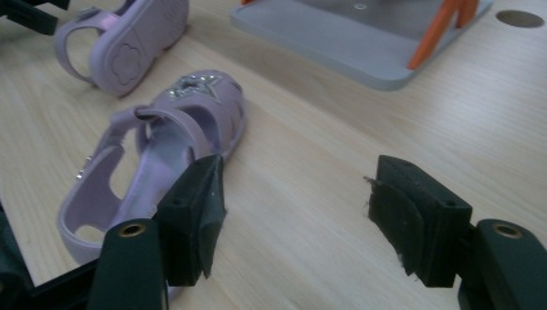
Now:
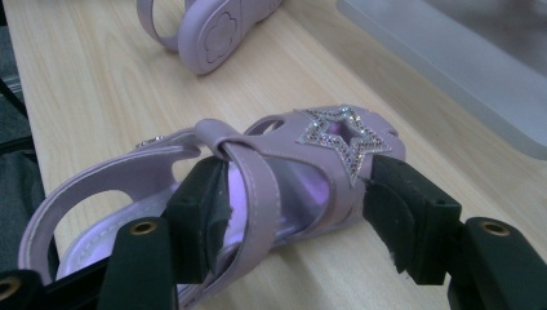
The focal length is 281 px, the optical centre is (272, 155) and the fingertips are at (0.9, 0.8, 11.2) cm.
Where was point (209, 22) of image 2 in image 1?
[111, 53]
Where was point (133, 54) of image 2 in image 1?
[65, 95]
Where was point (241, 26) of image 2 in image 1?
[145, 53]
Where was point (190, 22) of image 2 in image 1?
[95, 56]
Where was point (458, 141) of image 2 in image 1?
[328, 94]
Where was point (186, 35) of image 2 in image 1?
[95, 66]
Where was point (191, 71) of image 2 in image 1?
[112, 95]
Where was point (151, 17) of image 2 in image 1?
[68, 61]
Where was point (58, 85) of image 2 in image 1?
[5, 130]
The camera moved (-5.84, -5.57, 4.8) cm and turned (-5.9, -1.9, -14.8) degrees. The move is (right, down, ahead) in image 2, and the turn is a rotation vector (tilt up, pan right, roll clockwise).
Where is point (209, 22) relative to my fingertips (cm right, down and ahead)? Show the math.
Match in image 1: (111, 53)
Lens distortion: small
Without the rotation = (111, 53) rotated by (5.9, 1.9, 14.8) degrees = (151, -17)
Disparity in x = 151 - 209 = -58 px
Pixels from centre = 151 - 272 = -121 px
Depth = (focal length * move right - pixels from centre * move ahead) / disparity = (281 * (-5.84) - (-121) * 4.8) / (-58) = (-1641.04 - (-580.8)) / (-58) = -1060.24 / (-58) = 18.3 cm
Right of the camera = (x - centre x) * depth / focal length = (209 - 272) * 18.3 / 281 = -4.1 cm
Down from the camera = (y - centre y) * depth / focal length = (22 - 155) * 18.3 / 281 = -8.7 cm
From the fingertips = (right, down, depth) - fingertips = (-4.1, -8.7, 18.3) - (0.9, 0.8, 11.2) = (-5.0, -9.5, 7.1) cm
Between the fingers? no
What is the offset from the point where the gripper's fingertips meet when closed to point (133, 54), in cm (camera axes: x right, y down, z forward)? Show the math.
Match in image 1: (65, 95)
Lens distortion: small
Without the rotation = (65, 95) rotated by (5.9, 1.9, 14.8) degrees = (98, 15)
Disparity in y = 15 - 54 = -39 px
Pixels from centre = 15 - 155 = -140 px
Depth = (focal length * move down - pixels from centre * move ahead) / disparity = (281 * (-5.57) - (-140) * 4.8) / (-39) = (-1565.17 - (-672)) / (-39) = -893.17 / (-39) = 22.9 cm
Right of the camera = (x - centre x) * depth / focal length = (133 - 272) * 22.9 / 281 = -11.3 cm
Down from the camera = (y - centre y) * depth / focal length = (54 - 155) * 22.9 / 281 = -8.2 cm
From the fingertips = (right, down, depth) - fingertips = (-11.3, -8.2, 22.9) - (0.9, 0.8, 11.2) = (-12.2, -9.0, 11.7) cm
Between the fingers? no
